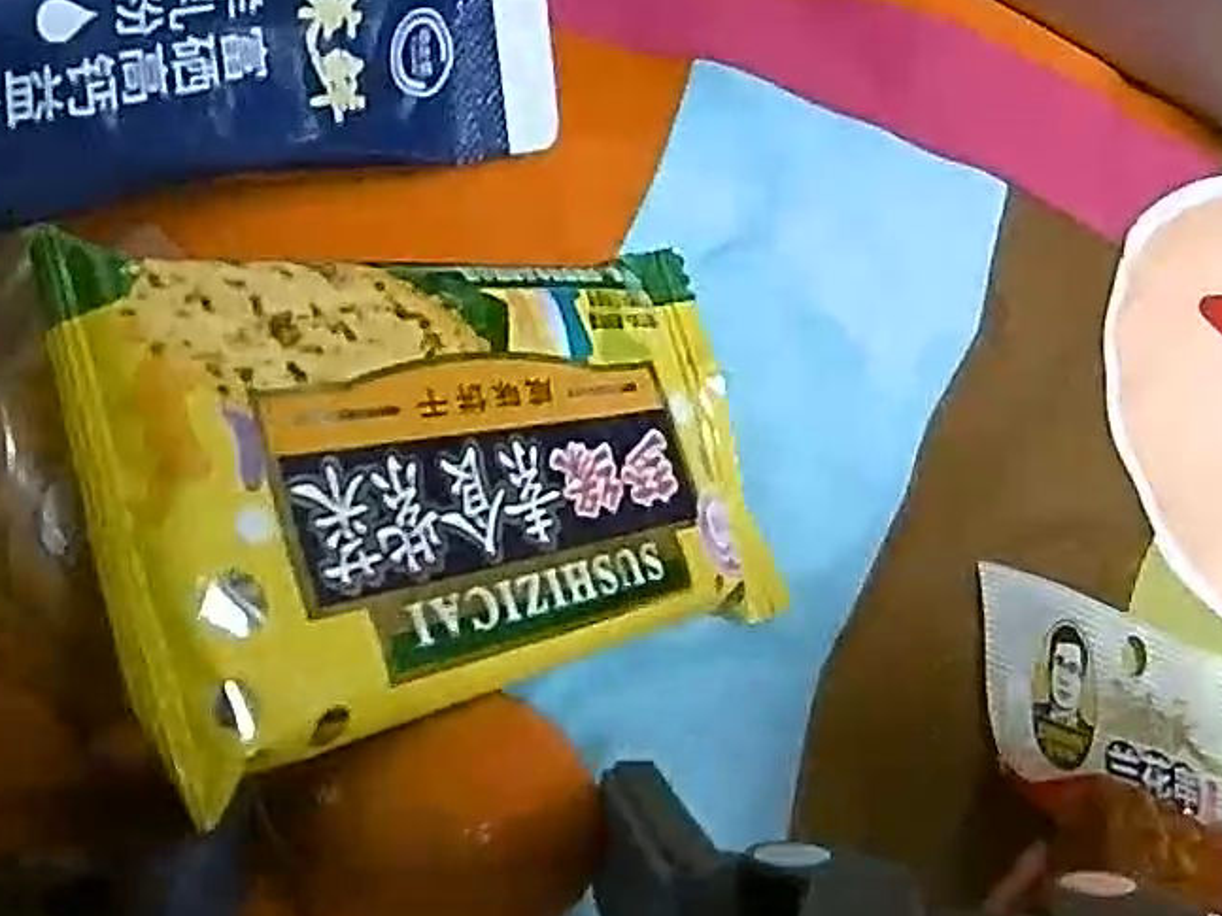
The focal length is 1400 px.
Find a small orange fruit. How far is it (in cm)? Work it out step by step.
Location: (442, 839)
Edges: (292, 906), (598, 791)
Apparent size = √((598 − 292)² + (906 − 791)²) = 327 px
Actual size ≈ 3.4 cm
Depth = focal length × actual size ÷ apparent size = 1400 × 3.4 ÷ 327 = 14.6 cm
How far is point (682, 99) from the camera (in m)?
0.219
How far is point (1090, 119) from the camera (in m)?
0.250
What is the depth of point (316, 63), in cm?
17.1
